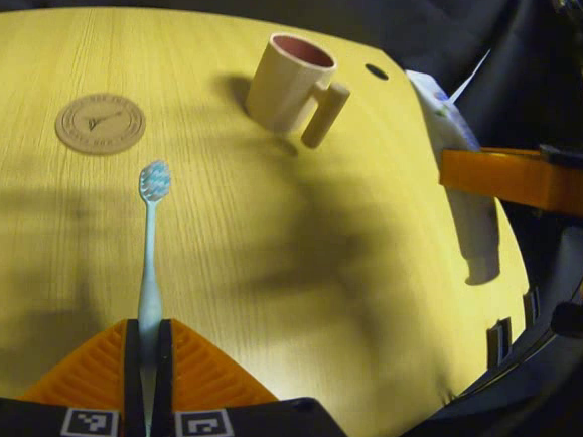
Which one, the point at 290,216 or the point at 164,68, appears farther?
the point at 164,68

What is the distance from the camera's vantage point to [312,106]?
13.02 inches

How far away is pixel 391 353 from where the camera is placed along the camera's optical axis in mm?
280

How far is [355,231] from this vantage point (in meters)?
0.331

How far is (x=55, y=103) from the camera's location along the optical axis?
0.245 metres

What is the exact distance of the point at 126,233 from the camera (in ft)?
0.720

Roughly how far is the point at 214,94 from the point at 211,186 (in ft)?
0.510

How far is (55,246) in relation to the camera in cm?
18.6

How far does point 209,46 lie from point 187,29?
0.071 metres

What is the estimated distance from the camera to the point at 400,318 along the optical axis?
0.304 m

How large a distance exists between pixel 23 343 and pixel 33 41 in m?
0.442

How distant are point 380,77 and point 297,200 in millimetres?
449

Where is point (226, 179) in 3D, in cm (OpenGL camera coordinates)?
(-6.0, 4.0, -29.0)

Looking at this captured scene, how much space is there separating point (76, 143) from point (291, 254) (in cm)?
22.4

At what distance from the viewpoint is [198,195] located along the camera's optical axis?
0.880 feet

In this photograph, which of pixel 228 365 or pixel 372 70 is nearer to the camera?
pixel 228 365

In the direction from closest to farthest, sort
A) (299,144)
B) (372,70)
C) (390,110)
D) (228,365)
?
(228,365)
(299,144)
(390,110)
(372,70)

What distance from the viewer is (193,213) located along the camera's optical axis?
256mm

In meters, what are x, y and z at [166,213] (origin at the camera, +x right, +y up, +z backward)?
(-0.099, 0.003, -0.244)

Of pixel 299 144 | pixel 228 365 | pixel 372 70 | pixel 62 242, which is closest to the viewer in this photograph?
pixel 228 365

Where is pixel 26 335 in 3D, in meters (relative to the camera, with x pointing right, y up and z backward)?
(-0.158, -0.097, -0.145)

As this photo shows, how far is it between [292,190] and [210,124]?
117 millimetres

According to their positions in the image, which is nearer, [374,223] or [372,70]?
[374,223]
